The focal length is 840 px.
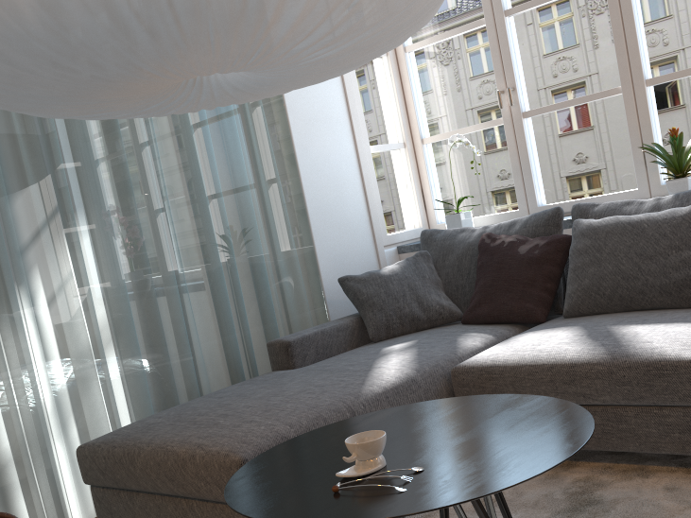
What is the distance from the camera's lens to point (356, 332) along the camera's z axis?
12.8ft

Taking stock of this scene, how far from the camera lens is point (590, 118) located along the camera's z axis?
6166 cm

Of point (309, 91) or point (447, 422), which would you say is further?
point (309, 91)

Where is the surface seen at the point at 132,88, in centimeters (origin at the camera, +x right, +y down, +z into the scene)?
(-55, -44, 223)

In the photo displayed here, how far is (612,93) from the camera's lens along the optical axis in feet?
13.3

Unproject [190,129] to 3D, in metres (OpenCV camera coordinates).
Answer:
(-0.69, -0.57, 3.81)

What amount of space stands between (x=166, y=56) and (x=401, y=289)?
2099 millimetres

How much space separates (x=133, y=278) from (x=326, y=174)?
4.20 ft

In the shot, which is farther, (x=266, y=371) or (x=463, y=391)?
(x=266, y=371)

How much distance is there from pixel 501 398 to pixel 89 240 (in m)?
1.94

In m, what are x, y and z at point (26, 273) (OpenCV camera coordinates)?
(-1.19, 0.06, 3.21)

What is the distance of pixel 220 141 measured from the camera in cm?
393

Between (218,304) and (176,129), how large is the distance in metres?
0.79

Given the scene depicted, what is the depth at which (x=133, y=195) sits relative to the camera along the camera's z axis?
11.7 ft

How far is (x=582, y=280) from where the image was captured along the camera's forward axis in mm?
3352

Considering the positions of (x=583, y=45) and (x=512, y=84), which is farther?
(x=583, y=45)

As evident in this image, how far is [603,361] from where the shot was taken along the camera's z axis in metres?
2.65

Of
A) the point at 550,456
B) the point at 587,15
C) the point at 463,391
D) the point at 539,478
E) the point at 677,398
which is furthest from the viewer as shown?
the point at 587,15

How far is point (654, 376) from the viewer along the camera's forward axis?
2.51m

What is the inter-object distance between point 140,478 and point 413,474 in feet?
4.49

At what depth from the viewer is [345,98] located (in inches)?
180

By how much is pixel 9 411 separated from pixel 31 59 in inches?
62.9

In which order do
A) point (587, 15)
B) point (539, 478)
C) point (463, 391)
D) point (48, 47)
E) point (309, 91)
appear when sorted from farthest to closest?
point (587, 15) → point (309, 91) → point (463, 391) → point (539, 478) → point (48, 47)
